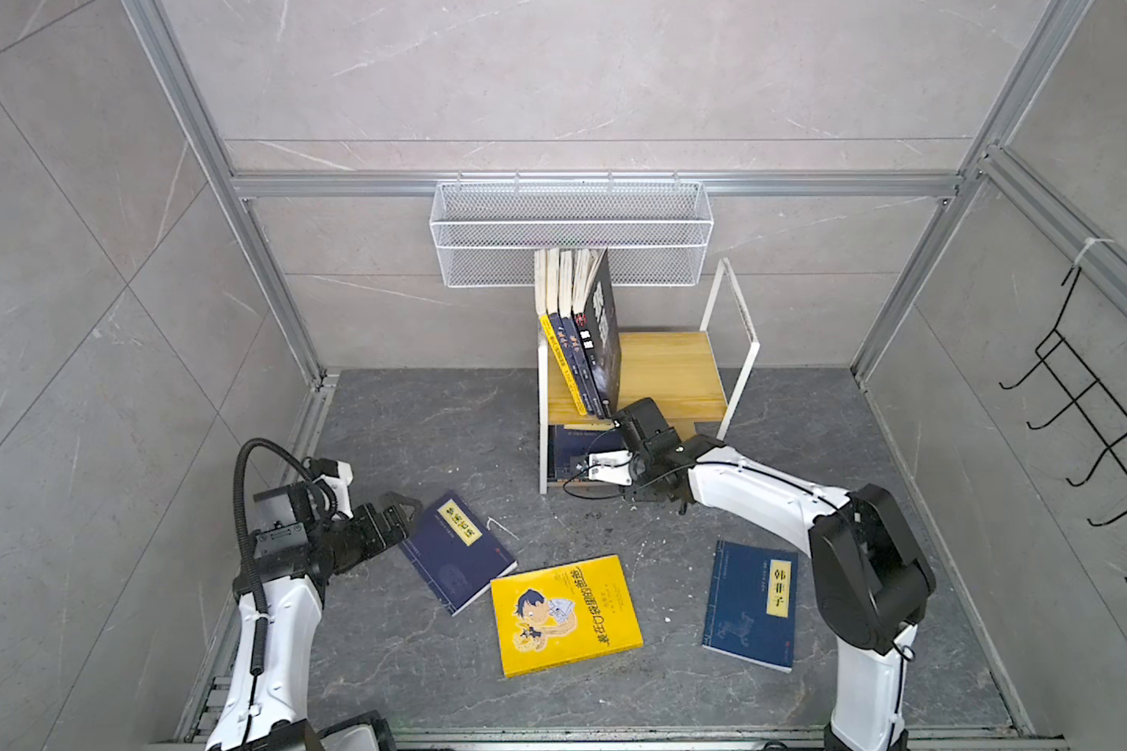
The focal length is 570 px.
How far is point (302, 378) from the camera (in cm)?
124.2
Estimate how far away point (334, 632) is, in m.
0.879
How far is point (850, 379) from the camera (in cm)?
126.5
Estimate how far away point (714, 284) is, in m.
0.938
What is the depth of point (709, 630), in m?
0.876
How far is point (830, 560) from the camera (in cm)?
50.9
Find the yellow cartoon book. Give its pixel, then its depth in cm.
(546, 619), 87.3 cm
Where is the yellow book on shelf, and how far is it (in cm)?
(540, 260), 80.2 cm
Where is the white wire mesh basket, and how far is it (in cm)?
(482, 225), 98.9 cm
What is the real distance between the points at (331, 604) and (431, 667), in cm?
19.8
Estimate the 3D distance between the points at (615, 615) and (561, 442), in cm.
31.1
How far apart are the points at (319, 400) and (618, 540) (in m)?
0.700
